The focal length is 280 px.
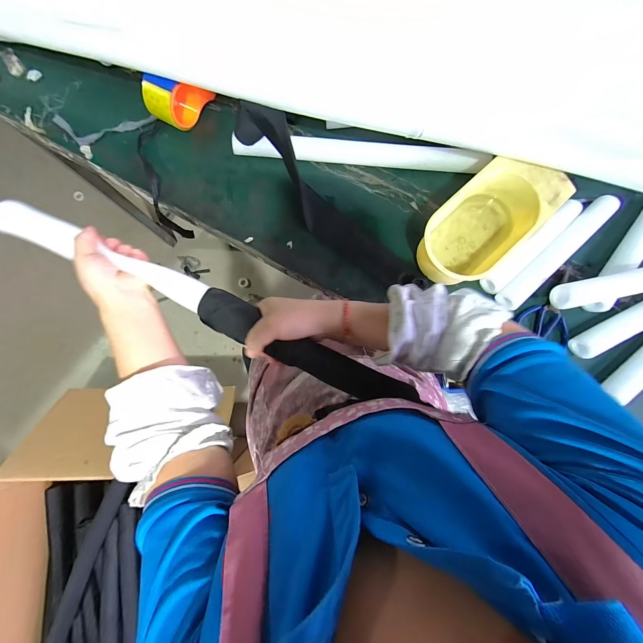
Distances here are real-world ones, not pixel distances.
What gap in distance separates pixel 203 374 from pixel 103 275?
0.161 metres

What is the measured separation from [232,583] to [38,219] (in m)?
0.483

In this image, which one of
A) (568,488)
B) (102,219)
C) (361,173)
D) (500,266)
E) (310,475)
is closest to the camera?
(568,488)

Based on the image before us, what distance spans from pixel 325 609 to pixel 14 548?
3.857 feet

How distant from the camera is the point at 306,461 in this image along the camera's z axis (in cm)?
25.1

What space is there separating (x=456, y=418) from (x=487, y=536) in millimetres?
100

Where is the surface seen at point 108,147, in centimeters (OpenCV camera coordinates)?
(-48.0, -39.2, 63.9)

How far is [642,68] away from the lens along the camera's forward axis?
1.700 feet

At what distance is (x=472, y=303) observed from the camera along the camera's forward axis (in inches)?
12.11

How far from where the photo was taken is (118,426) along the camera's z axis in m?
0.302

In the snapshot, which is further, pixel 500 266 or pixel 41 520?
pixel 41 520

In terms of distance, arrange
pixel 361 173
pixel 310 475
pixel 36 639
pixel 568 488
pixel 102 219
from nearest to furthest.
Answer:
pixel 568 488 → pixel 310 475 → pixel 361 173 → pixel 36 639 → pixel 102 219

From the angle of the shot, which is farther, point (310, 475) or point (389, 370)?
point (389, 370)

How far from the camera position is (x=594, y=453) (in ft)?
0.615

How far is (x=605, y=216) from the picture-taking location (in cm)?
55.4

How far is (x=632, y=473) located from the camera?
0.170 m

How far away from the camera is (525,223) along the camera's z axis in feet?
1.759

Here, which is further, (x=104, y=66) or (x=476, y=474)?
(x=104, y=66)

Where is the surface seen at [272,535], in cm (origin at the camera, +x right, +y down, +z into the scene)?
(-3.7, 16.2, 21.5)

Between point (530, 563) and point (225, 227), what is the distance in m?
0.643

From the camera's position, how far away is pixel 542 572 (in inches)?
6.04

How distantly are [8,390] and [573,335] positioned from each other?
235.9 centimetres

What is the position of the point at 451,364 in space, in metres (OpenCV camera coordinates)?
(0.144, 0.047, 0.314)
